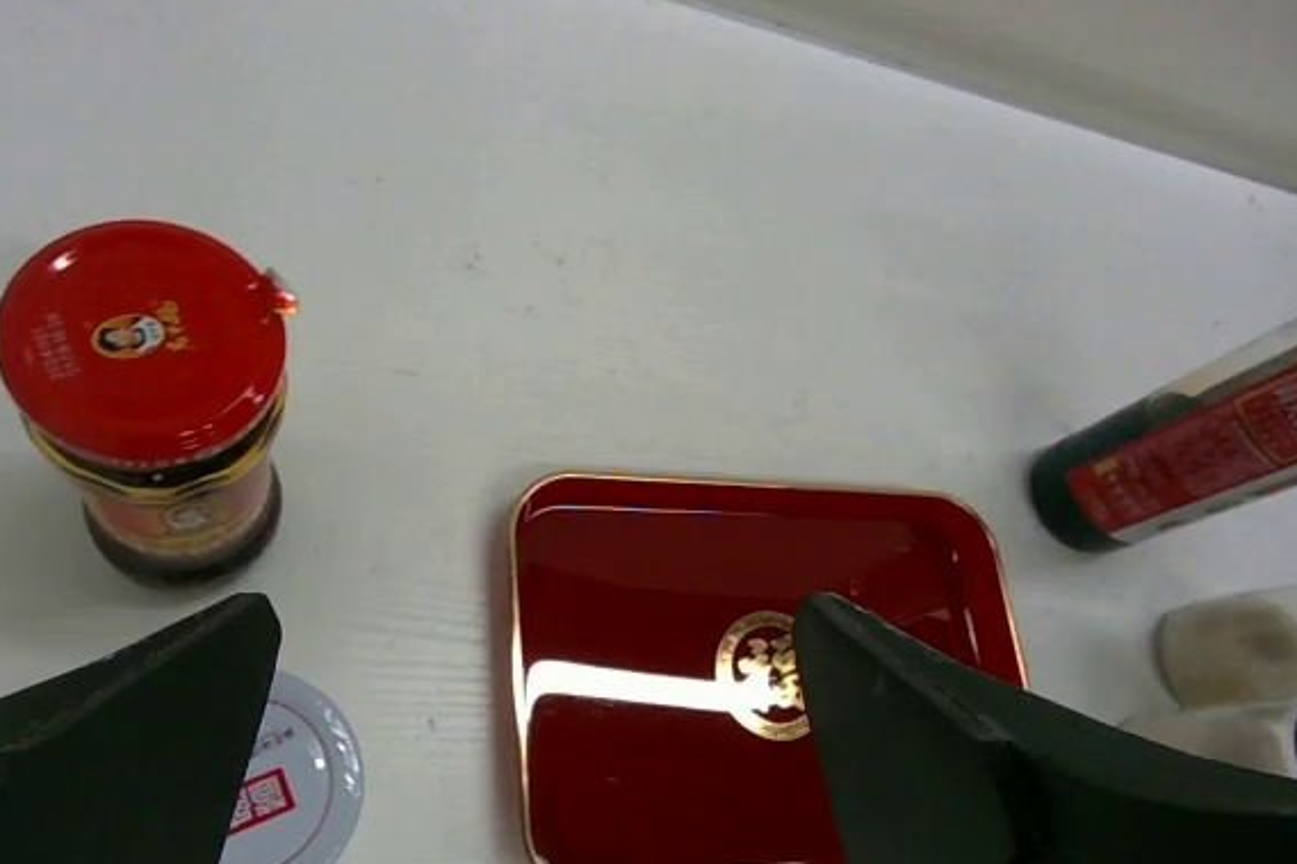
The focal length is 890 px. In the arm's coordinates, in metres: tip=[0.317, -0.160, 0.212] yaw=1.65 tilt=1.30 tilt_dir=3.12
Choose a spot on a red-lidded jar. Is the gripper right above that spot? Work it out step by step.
Red-lidded jar: pixel (137, 331)
Going straight down, the gripper lands at: (371, 764)
Gap right in the image ≈ -0.080 m
Gap up in the image ≈ 0.080 m
Image right, in the arm's axes = (cos(yaw), sin(yaw)) = (cos(1.65), sin(1.65)) = (-0.079, 0.997)
Image up, in the arm's axes = (-sin(yaw), cos(yaw)) = (-0.997, -0.079)
Move = gap right × image right + gap up × image up = -0.080 × (-0.079, 0.997) + 0.080 × (-0.997, -0.079) = (-0.073, -0.086) m
New position = tip + move = (0.317, -0.160) + (-0.073, -0.086) = (0.244, -0.246) m
Length of the move = √((-0.073)² + (-0.086)²) = 0.113 m
Lined up (within 0.02 m)? 0.113 ≥ 0.02, so no
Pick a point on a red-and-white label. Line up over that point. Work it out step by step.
Red-and-white label: pixel (1232, 452)
Going straight down, the gripper lands at: (371, 764)
Gap right in the image ≈ 0.333 m
Gap up in the image ≈ 0.124 m
Image right, in the arm's axes = (cos(yaw), sin(yaw)) = (cos(1.65), sin(1.65)) = (-0.079, 0.997)
Image up, in the arm's axes = (-sin(yaw), cos(yaw)) = (-0.997, -0.079)
Move = gap right × image right + gap up × image up = 0.333 × (-0.079, 0.997) + 0.124 × (-0.997, -0.079) = (-0.150, 0.322) m
New position = tip + move = (0.317, -0.160) + (-0.150, 0.322) = (0.167, 0.162) m
Length of the move = √((-0.150)² + 0.322²) = 0.355 m
Lined up to begin with (within 0.02 m)? 0.355 ≥ 0.02, so no
